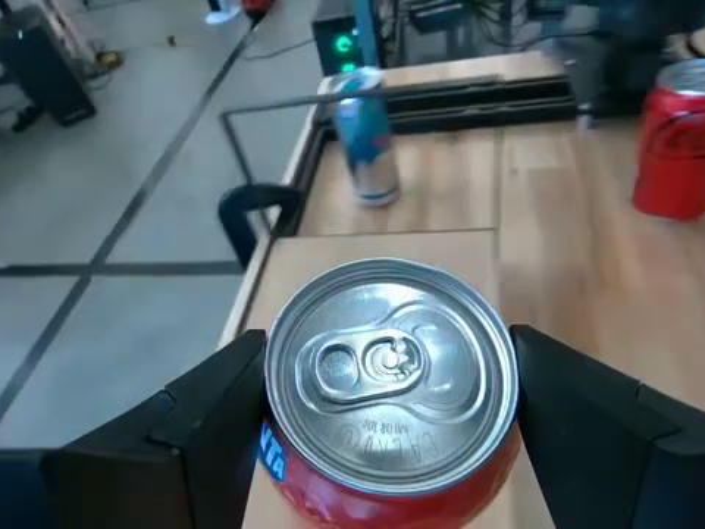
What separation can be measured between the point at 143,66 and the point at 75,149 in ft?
3.546

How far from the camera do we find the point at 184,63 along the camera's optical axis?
3.395m

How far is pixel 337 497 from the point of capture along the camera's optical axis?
8.4 centimetres

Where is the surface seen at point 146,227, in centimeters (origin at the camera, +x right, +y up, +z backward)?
(-92.2, 16.7, -210.4)

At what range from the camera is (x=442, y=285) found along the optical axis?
0.103 metres

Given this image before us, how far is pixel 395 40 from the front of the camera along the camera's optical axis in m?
2.407

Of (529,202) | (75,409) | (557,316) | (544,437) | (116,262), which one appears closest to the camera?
(544,437)

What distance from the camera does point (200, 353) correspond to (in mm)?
1523

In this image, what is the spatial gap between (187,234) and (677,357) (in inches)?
75.41

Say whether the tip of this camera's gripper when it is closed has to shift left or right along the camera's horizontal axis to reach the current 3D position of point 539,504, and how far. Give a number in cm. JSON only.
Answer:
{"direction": "right", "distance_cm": 10.8}

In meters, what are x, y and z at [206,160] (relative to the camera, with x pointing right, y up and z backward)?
(-0.743, 0.526, -2.405)

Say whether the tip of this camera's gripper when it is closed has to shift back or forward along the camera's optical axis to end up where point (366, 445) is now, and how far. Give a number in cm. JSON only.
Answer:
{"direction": "back", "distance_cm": 2.3}

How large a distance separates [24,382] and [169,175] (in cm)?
117.5

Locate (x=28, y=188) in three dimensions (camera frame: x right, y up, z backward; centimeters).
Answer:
(-180.4, 42.2, -259.8)

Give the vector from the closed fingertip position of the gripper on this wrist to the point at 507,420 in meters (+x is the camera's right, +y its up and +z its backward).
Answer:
(0.020, -0.009, 0.022)

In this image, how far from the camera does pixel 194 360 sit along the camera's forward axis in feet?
4.955

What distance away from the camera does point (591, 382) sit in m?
0.076

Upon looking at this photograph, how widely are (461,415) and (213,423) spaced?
0.045 m

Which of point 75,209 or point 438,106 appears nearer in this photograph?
point 438,106

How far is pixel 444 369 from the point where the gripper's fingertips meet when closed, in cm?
1.9

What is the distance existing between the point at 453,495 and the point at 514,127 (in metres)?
0.559

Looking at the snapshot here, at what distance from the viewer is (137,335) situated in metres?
1.640

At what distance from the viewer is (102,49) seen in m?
3.952

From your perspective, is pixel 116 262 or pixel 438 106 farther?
pixel 116 262

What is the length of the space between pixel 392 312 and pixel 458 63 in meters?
0.682

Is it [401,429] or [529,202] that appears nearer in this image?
[401,429]

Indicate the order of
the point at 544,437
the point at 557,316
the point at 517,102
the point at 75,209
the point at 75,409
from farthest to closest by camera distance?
the point at 75,209, the point at 75,409, the point at 517,102, the point at 557,316, the point at 544,437
